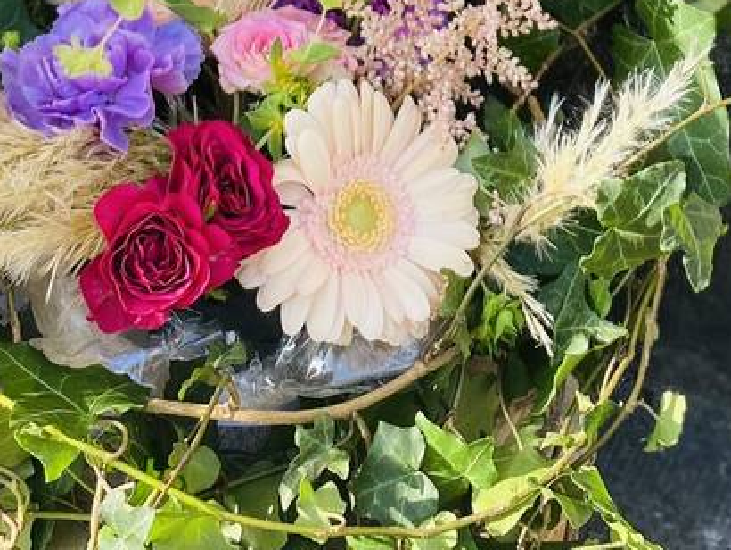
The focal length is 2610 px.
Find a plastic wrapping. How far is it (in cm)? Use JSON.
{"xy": [195, 341], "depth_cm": 106.2}
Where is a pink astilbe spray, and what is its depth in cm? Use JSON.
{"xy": [498, 13], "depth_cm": 107.0}
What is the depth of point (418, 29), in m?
1.06
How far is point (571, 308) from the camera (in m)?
1.06
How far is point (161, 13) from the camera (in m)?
1.06
